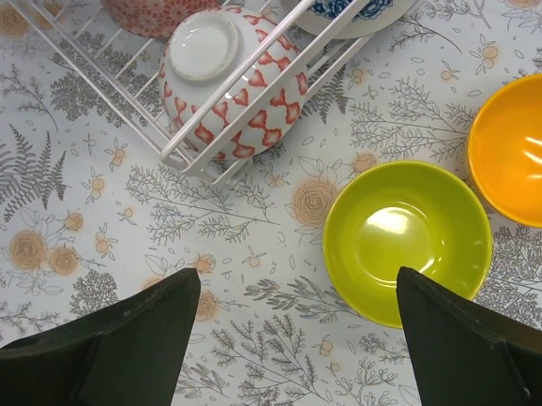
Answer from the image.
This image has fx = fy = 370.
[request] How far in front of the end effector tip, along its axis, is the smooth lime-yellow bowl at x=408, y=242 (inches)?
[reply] 3.8 in
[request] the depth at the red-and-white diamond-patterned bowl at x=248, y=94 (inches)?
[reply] 9.5 in
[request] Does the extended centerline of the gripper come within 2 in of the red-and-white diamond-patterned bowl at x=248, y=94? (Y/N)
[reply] Y
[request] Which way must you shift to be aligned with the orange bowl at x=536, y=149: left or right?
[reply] Right
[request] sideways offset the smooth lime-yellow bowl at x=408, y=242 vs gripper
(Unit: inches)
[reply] Right: 3.4 in
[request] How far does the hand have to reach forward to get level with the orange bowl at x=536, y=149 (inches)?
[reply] 6.2 in
